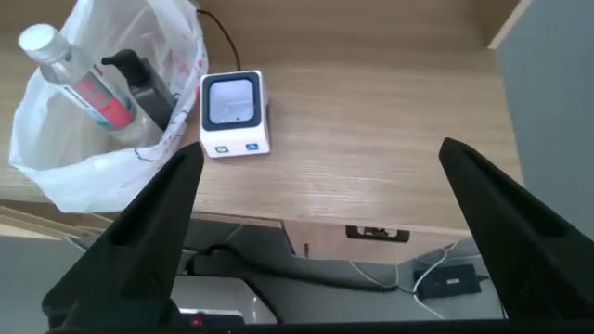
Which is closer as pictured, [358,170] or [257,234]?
[358,170]

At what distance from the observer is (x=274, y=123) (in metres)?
0.49

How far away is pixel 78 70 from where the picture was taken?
1.169ft

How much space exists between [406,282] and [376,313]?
0.14m

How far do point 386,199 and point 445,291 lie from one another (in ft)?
2.38

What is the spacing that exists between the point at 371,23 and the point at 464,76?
0.20 metres

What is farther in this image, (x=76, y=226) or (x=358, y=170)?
(x=76, y=226)

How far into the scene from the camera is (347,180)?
45.0 cm

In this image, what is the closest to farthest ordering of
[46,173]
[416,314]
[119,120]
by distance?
[46,173] < [119,120] < [416,314]

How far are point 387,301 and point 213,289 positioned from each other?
562 mm

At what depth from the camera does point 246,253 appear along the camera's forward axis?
1087 millimetres

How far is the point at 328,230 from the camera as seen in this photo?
0.56 metres

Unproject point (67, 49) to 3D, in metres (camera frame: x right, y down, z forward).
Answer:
(-0.258, -0.131, 0.339)

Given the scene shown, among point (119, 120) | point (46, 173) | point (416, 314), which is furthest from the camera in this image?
point (416, 314)

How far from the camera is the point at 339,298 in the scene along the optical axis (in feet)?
3.33

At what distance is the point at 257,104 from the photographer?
17.27 inches

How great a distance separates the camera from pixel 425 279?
3.238 feet

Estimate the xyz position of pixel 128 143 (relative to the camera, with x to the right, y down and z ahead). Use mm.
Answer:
(-266, -36, 478)

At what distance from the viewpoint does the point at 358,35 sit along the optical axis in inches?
22.36

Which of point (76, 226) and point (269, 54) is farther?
point (76, 226)

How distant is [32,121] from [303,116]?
0.35 metres

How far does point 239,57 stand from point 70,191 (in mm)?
341

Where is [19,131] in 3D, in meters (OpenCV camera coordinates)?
(-0.323, -0.040, 0.352)
